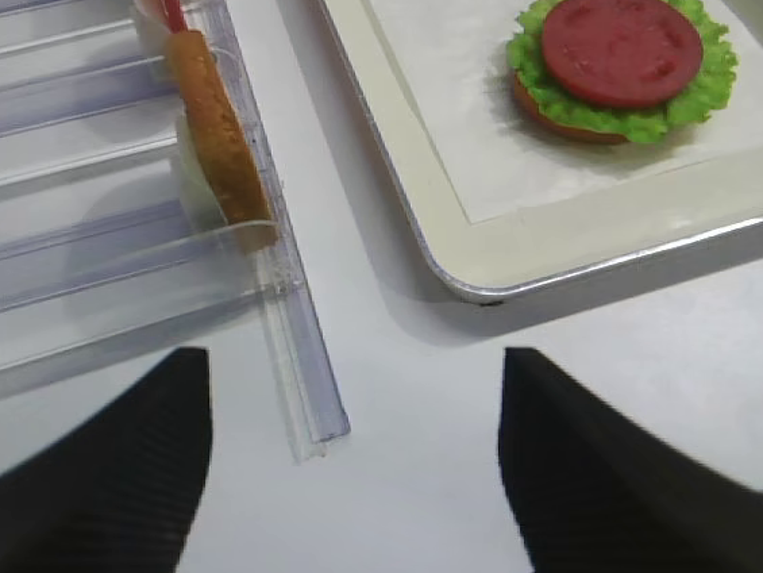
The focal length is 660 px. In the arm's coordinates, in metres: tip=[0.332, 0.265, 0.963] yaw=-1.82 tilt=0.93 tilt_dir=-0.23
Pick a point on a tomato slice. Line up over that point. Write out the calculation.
Tomato slice: at (617, 47)
Where the gripper would land: (365, 530)
Offset right in the image ≈ 0.135 m
Offset up in the image ≈ 0.227 m
Image right, in the arm's axes = (cos(yaw), sin(yaw)) = (cos(-1.82), sin(-1.82)) = (-0.247, -0.969)
Image up, in the arm's axes = (-sin(yaw), cos(yaw)) = (0.969, -0.247)
Move = offset right × image right + offset up × image up = 0.135 × (-0.247, -0.969) + 0.227 × (0.969, -0.247) = (0.187, -0.187) m
Goal = tip + move = (0.332, 0.265) + (0.187, -0.187) = (0.519, 0.078) m
Distance to move = √(0.187² + (-0.187)²) = 0.264 m
Lined up before moving (within 0.02 m)? 0.264 ≥ 0.02, so no
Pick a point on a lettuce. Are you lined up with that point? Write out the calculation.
Lettuce: at (708, 92)
Where the gripper would land: (365, 530)
Offset right in the image ≈ 0.177 m
Offset up in the image ≈ 0.201 m
Image right, in the arm's axes = (cos(yaw), sin(yaw)) = (cos(-1.82), sin(-1.82)) = (-0.247, -0.969)
Image up, in the arm's axes = (-sin(yaw), cos(yaw)) = (0.969, -0.247)
Move = offset right × image right + offset up × image up = 0.177 × (-0.247, -0.969) + 0.201 × (0.969, -0.247) = (0.151, -0.221) m
Goal = tip + move = (0.332, 0.265) + (0.151, -0.221) = (0.483, 0.044) m
Distance to move = √(0.151² + (-0.221)²) = 0.268 m
Lined up (within 0.02 m)? 0.268 ≥ 0.02, so no
